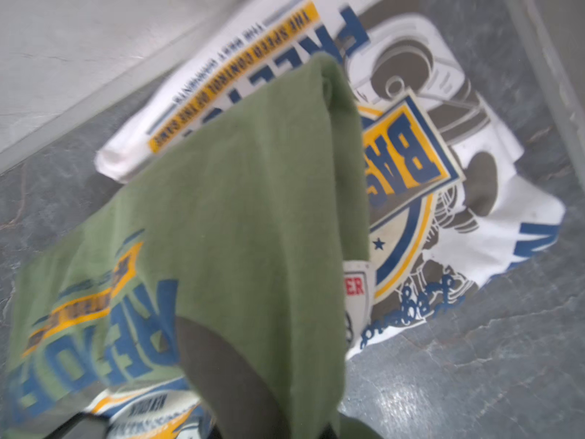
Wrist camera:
Question: quick check: point (192, 85) or point (301, 360) closer to cam?
Answer: point (301, 360)

Question: Please report the distance between the lens and point (387, 292). Measure in centimetres.
Answer: 16.1

Question: Distance of point (465, 358) from the lens in centimetres?
Answer: 18.7

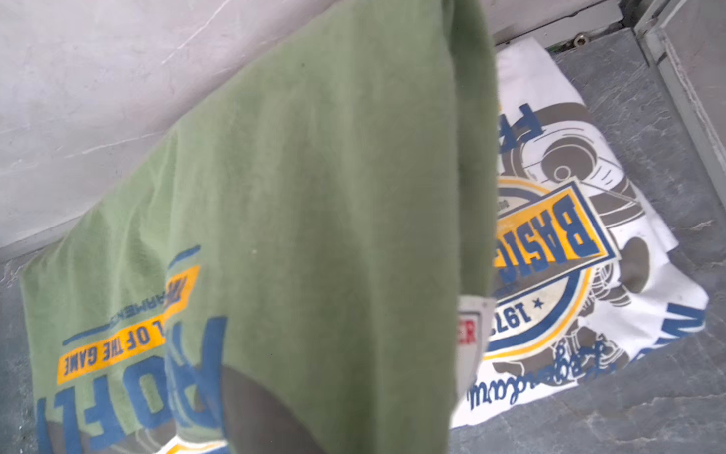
Question: quick check: point (98, 107) or point (133, 5) closer to cam?
Answer: point (133, 5)

Question: Please report the distance between the lens and point (713, 432). Measure in centimetres.
Answer: 23.4

Question: Distance of point (513, 408) from the lens in centimetres?
Answer: 26.1

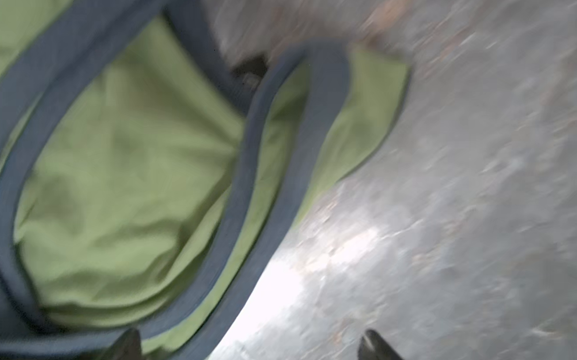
Question: Please report the distance between the lens and point (544, 95). Measure in centimetres.
Answer: 17.5

Question: Distance of point (149, 144) from the lens in centimetres?
Answer: 15.0

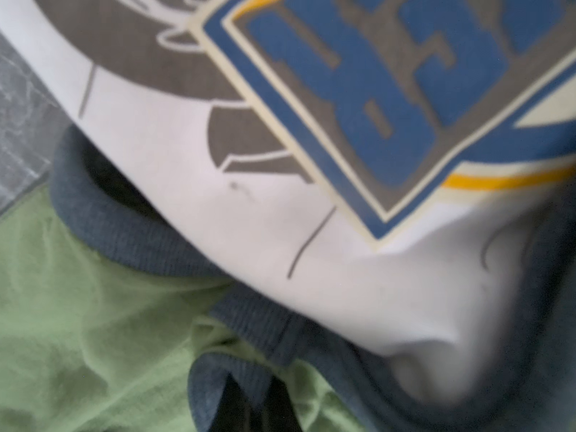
Question: Please report the distance between the lens and point (2, 280). Measure in centimetres.
Answer: 8.5

Question: Distance of point (273, 35) from the lens in centimetres?
Answer: 6.0

